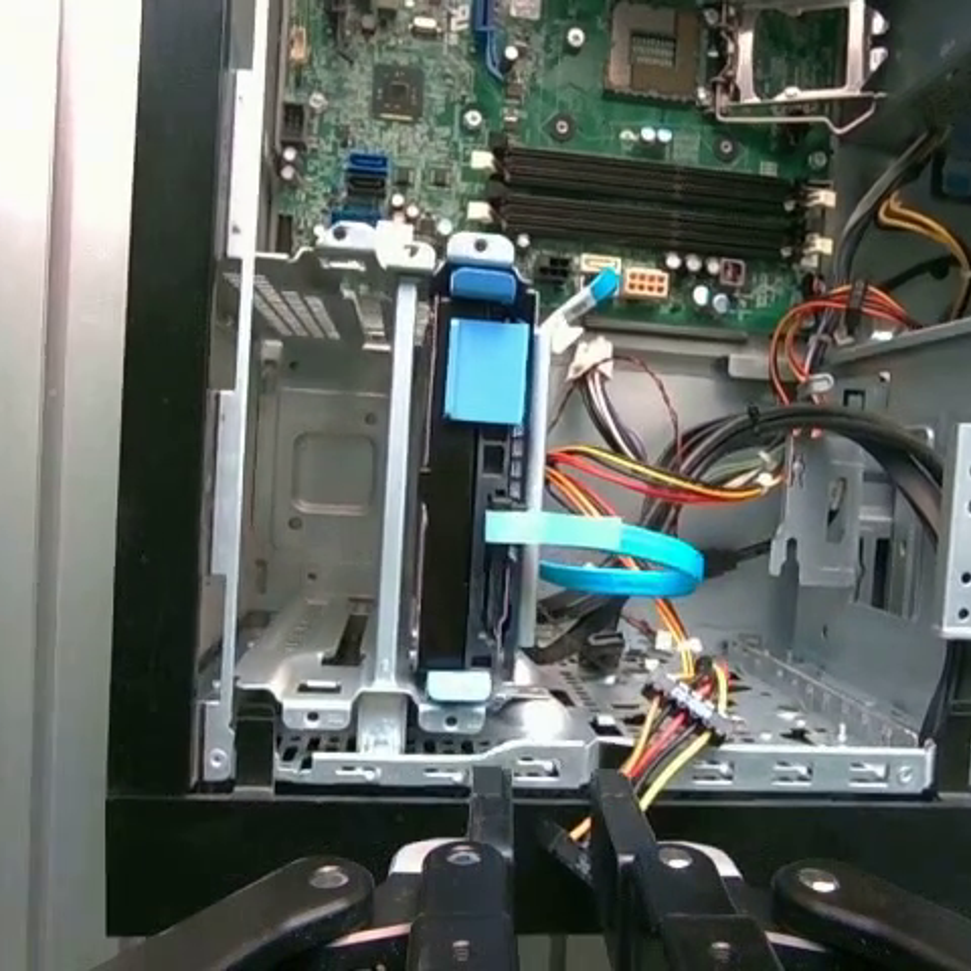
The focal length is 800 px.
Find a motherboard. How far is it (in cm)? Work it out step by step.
Pixel: (549, 122)
Edge pixels: (278, 166), (830, 166)
Apparent size = 830 - 278 = 552 px
Real size ≈ 24.3 cm
Distance from the camera = focal length × real size / apparent size = 800 × 24.3 / 552 = 35.2 cm
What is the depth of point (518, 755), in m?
0.20
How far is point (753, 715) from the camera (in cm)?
28.0
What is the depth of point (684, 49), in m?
0.35
